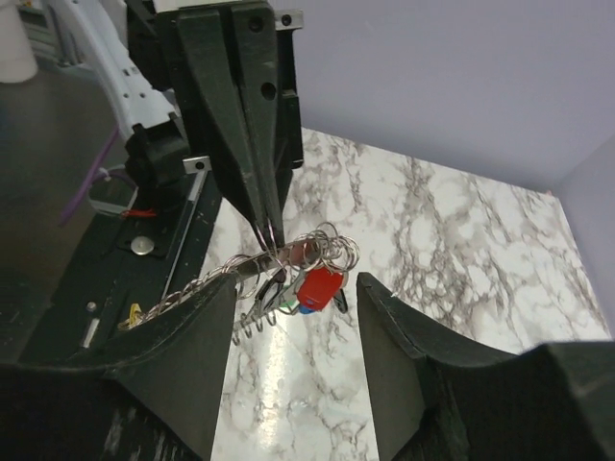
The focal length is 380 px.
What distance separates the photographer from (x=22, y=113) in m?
0.595

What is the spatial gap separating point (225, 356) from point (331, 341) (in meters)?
0.407

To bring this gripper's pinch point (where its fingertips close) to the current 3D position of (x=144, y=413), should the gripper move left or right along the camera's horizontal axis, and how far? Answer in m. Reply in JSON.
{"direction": "left", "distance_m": 0.024}

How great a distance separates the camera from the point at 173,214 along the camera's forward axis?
55.9 cm

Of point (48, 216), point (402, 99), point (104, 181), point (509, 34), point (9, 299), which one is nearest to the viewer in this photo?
point (9, 299)

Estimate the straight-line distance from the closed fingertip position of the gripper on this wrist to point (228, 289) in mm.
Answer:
27

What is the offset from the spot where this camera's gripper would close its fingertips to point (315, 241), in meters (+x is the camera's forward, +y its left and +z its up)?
(0.049, -0.009, 0.015)

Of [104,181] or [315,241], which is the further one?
[104,181]

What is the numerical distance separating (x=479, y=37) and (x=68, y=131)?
68.8 centimetres

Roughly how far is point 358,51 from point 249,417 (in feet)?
1.954

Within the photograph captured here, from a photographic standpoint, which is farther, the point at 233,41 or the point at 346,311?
the point at 346,311

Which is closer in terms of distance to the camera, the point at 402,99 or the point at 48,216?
the point at 48,216

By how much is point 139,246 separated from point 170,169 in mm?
126

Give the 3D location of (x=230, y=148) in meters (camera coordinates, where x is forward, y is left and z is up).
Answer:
(0.192, 0.041, 0.043)

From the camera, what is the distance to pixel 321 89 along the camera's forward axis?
2.368ft

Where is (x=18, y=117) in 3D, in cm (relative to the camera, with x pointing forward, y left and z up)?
(58.8, 45.9, 18.1)

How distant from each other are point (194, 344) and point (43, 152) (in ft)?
2.032

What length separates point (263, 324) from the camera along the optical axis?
1.668 ft

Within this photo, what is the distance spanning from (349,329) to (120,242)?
341 millimetres

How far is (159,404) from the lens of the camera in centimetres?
7.4

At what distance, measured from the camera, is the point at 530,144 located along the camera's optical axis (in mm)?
781

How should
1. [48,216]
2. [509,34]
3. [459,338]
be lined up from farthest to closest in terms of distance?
1. [509,34]
2. [48,216]
3. [459,338]

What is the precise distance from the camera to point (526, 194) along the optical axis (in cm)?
81.7

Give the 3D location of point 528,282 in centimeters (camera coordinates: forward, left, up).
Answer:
(67.3, -39.2, -9.1)

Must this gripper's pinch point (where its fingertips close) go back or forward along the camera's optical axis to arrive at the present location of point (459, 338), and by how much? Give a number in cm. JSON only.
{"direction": "back", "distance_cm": 6.6}

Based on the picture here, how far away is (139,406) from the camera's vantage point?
0.066 m

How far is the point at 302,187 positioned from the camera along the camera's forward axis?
2.168 feet
